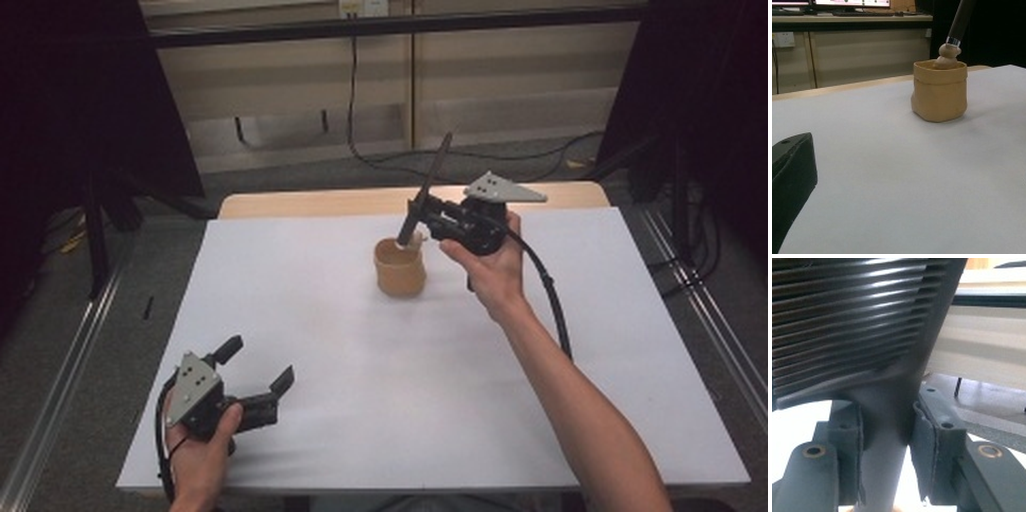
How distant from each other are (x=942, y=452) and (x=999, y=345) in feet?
4.640

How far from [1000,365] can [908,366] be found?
1.438m

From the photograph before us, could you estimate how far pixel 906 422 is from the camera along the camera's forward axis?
0.305 feet

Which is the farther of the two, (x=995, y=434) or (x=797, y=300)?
(x=995, y=434)

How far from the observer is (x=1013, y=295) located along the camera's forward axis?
928mm

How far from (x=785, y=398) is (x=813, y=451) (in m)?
0.018

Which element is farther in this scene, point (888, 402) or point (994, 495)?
point (888, 402)

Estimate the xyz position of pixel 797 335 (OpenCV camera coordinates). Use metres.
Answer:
(-0.026, -0.013, 0.069)

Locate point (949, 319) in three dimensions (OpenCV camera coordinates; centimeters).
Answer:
(25.3, -33.3, 150.3)

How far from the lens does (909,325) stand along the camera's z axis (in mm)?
78

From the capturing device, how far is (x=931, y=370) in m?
1.703

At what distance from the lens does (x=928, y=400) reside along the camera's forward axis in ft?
0.306

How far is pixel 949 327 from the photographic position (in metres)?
1.520

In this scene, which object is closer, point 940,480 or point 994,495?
point 994,495

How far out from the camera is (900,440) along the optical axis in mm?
95

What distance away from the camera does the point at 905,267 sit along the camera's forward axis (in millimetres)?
70

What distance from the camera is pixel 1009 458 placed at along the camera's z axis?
0.071 metres

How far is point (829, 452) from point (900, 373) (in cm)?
3.1

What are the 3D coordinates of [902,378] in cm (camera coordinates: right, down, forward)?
(0.1, -0.2, 8.4)

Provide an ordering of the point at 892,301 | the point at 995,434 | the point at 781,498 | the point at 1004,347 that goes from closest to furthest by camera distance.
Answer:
the point at 781,498 → the point at 892,301 → the point at 1004,347 → the point at 995,434

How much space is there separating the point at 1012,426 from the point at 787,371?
1.632m

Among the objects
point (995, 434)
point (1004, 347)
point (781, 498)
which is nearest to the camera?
point (781, 498)

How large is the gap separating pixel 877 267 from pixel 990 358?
4.781ft
